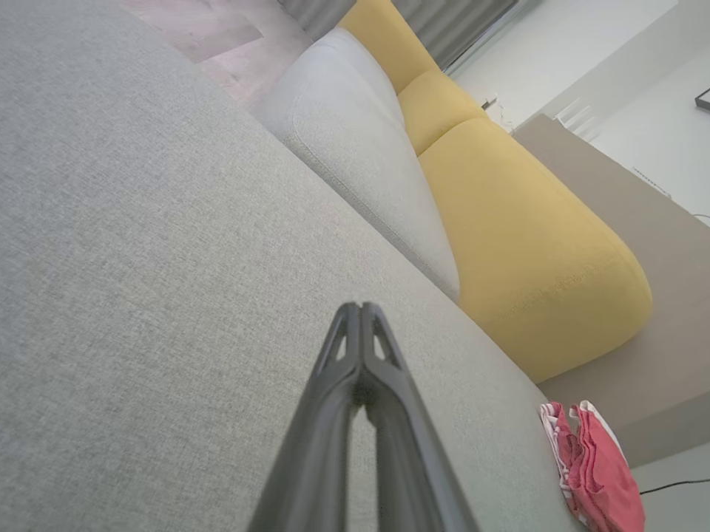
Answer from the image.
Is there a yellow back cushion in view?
yes
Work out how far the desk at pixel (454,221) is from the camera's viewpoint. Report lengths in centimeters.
can't see any desk
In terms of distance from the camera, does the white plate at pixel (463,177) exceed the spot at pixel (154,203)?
no white plate visible
